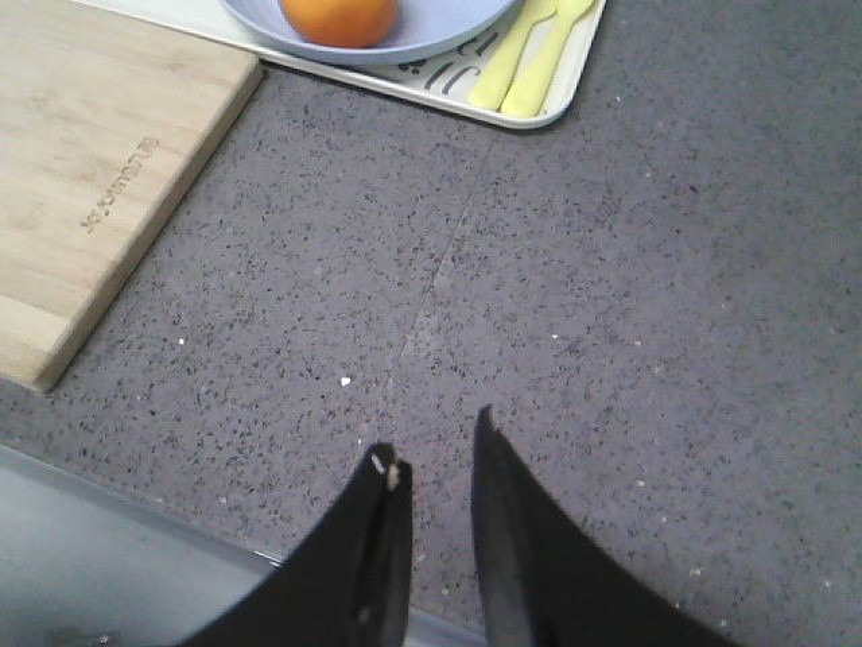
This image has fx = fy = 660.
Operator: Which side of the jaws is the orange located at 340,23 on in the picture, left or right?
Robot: left
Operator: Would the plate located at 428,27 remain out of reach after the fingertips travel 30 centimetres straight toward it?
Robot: yes
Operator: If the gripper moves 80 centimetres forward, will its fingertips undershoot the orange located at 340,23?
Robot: no
